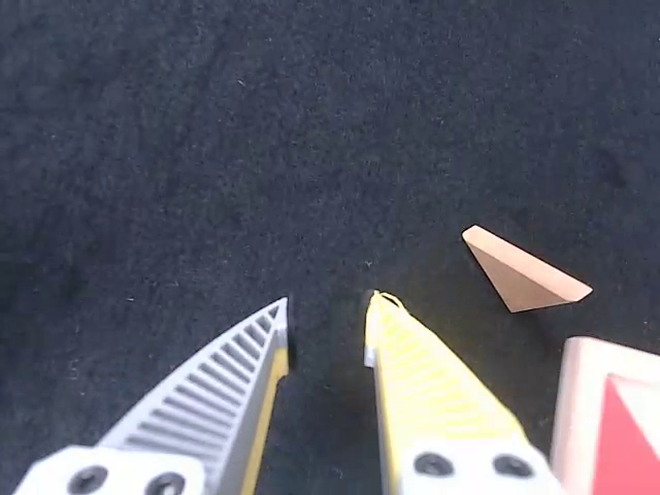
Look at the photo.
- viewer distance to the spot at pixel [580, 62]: 20.1 centimeters
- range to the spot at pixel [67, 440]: 14.7 centimeters
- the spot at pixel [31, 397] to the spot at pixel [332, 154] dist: 13.1 centimeters
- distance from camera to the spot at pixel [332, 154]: 18.0 centimeters
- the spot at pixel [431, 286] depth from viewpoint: 17.1 centimeters
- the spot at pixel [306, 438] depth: 15.5 centimeters
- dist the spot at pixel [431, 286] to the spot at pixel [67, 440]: 13.0 centimeters
